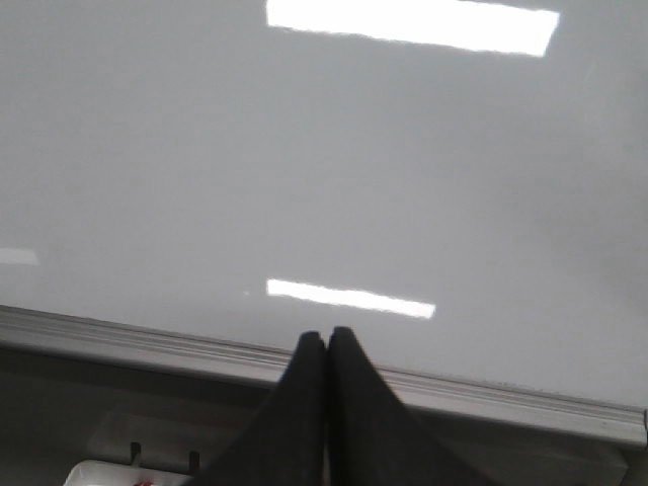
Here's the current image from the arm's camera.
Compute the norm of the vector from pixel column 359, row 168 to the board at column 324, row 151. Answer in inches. 1 inch
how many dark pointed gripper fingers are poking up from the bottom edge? There are two dark fingers, side by side.
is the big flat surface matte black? No, it's glossy and pale grey.
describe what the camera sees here A glossy pale grey surface with bright light reflections fills most of the view, with a metallic-looking rim along its lower edge, dark gripper fingers in front and part of a white tray-like item at the bottom left.
